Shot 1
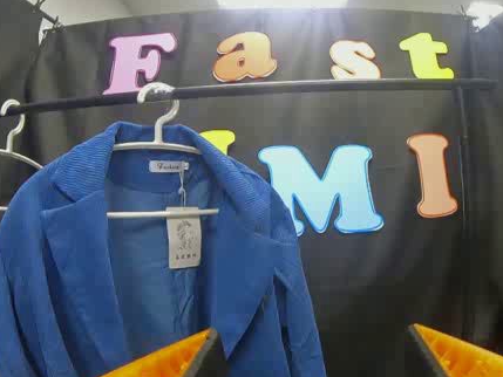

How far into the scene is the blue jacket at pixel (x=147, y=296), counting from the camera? 18.4 inches
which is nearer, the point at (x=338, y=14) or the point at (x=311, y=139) The point at (x=311, y=139)
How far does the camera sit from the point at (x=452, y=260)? 39.0 inches
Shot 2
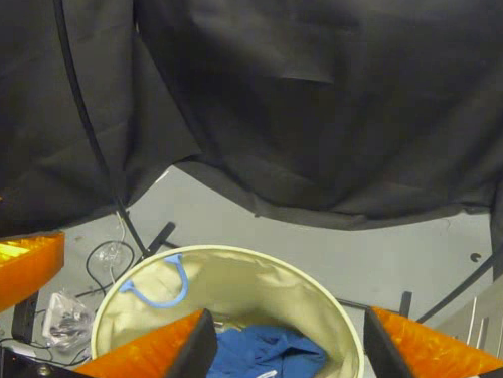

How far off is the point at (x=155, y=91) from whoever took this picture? 43.8 inches
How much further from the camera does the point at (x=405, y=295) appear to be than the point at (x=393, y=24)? 11.6 inches
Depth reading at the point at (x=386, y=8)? 24.9 inches
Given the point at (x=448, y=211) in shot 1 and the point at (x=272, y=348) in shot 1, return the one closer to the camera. The point at (x=272, y=348) in shot 1
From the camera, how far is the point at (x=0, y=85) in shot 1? 44.2 inches
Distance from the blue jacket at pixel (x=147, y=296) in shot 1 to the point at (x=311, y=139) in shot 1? 31.4 inches
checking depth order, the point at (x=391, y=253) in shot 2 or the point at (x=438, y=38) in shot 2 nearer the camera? The point at (x=438, y=38) in shot 2
